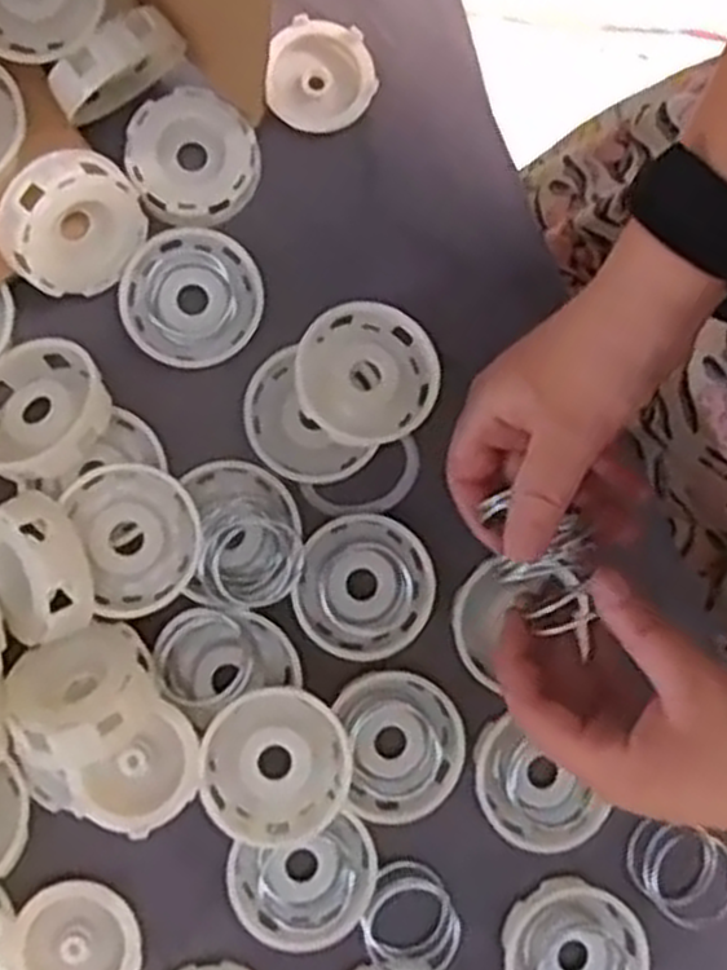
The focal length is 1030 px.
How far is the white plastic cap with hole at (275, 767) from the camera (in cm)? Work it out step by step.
Endpoints: (275, 687), (275, 847)
Physical span ≈ 6.7 cm
Span in pixels = 847 - 687 = 160 px
Distance = focal length · physical span / span in pixels = 1030 · 6.7 / 160 = 43.1 cm
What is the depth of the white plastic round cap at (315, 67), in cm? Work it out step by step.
Endpoints: (321, 19), (321, 135)
Physical span ≈ 5.4 cm
Span in pixels = 135 - 19 = 116 px
Distance = focal length · physical span / span in pixels = 1030 · 5.4 / 116 = 47.9 cm
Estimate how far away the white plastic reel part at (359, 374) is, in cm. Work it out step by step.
Endpoints: (294, 374), (442, 374)
Physical span ≈ 6.5 cm
Span in pixels = 442 - 294 = 148 px
Distance = focal length · physical span / span in pixels = 1030 · 6.5 / 148 = 45.2 cm
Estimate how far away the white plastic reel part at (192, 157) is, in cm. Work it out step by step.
Endpoints: (192, 86), (192, 226)
Physical span ≈ 6.4 cm
Span in pixels = 226 - 86 = 140 px
Distance = focal length · physical span / span in pixels = 1030 · 6.4 / 140 = 47.1 cm
